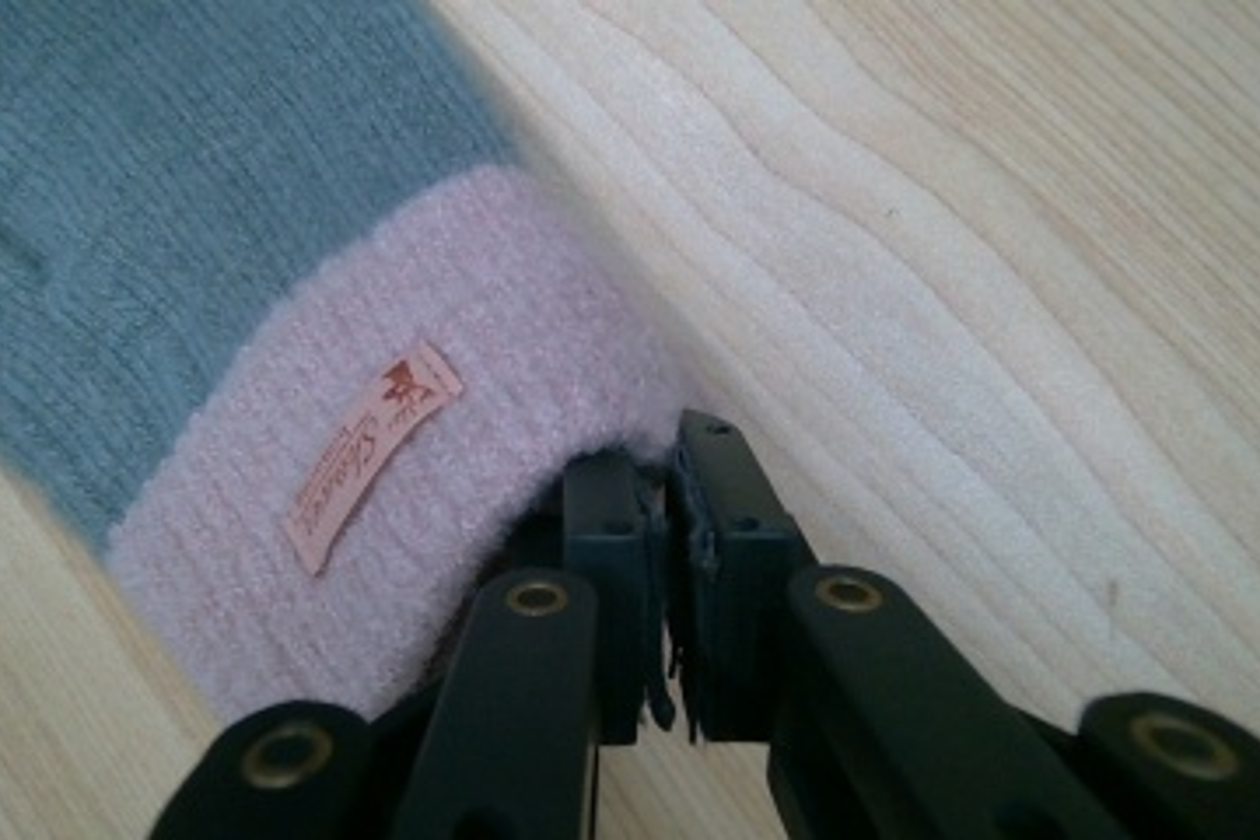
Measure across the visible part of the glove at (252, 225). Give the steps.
True size ≈ 10.2 cm
Opposite edges: (3, 456), (445, 49)
Size in the image = √((445 − 3)² + (456 − 49)²) = 601 px
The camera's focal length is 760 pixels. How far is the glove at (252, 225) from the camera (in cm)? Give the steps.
Distance = focal length × true size / size in the image = 760 × 10.2 / 601 = 12.9 cm
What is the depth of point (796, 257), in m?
0.14
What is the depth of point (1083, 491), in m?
0.13
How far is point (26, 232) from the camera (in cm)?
12.8
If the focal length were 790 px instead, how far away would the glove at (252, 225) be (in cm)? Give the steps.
Distance = focal length × true size / size in the image = 790 × 10.2 / 601 = 13.4 cm
